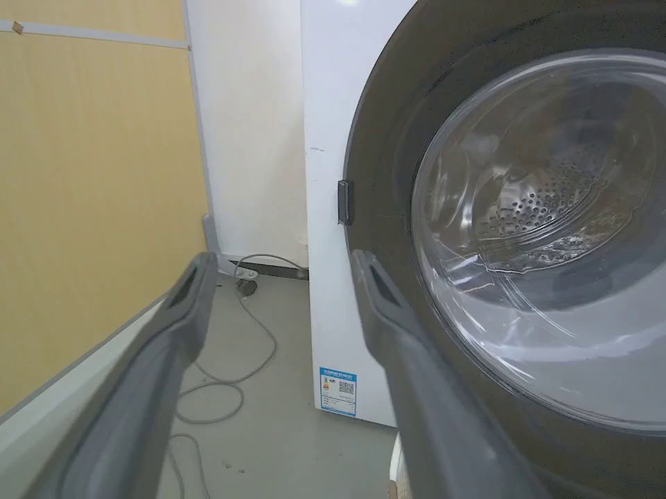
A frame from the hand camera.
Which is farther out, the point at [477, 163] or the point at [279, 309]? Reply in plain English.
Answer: the point at [279, 309]
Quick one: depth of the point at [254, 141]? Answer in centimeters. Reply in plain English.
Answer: About 108.5 cm from the camera.
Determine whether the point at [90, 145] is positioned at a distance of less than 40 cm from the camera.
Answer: No.
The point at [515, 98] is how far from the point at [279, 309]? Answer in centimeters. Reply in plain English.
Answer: Around 84.4 cm.
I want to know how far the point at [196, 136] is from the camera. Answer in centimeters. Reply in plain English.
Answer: The camera is 105.4 cm from the point at [196, 136].
